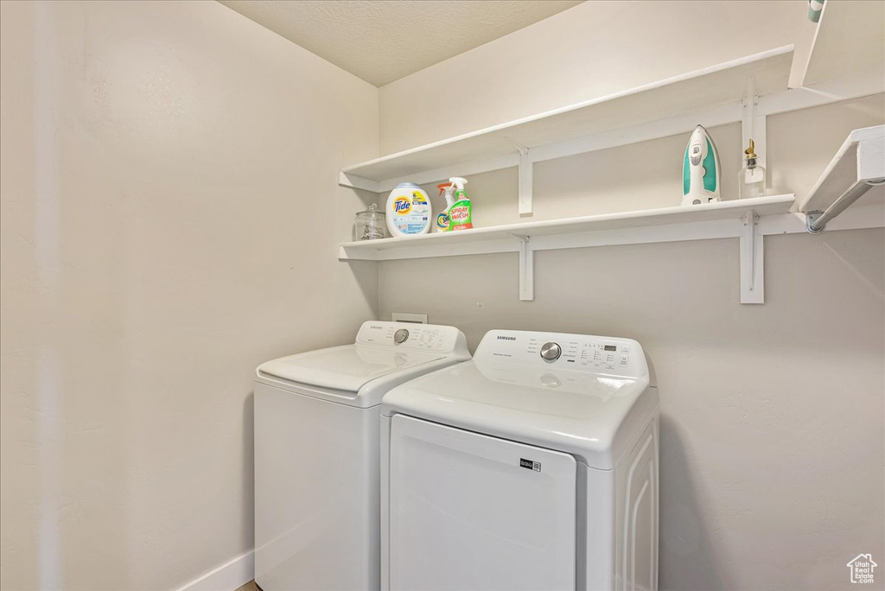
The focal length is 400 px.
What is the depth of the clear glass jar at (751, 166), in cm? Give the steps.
Edge pixels: (751, 138), (751, 197)
True size: about 18.2 cm
Apparent size = 197 - 138 = 59 px
Depth = focal length * true size / apparent size = 400 * 18.2 / 59 = 123.4 cm
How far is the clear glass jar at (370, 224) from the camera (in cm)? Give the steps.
Edge pixels: (371, 203), (371, 239)
True size: about 19.5 cm
Apparent size = 239 - 203 = 36 px
Depth = focal length * true size / apparent size = 400 * 19.5 / 36 = 216.7 cm
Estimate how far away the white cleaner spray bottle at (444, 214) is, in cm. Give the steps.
Edge pixels: (446, 182), (444, 232)
True size: about 24.3 cm
Apparent size = sqrt((446 - 444)^2 + (232 - 182)^2) = 50 px
Depth = focal length * true size / apparent size = 400 * 24.3 / 50 = 194.4 cm
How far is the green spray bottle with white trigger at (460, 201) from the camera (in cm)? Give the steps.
Edge pixels: (459, 177), (461, 230)
True size: about 24.5 cm
Apparent size = sqrt((461 - 459)^2 + (230 - 177)^2) = 53 px
Depth = focal length * true size / apparent size = 400 * 24.5 / 53 = 184.9 cm
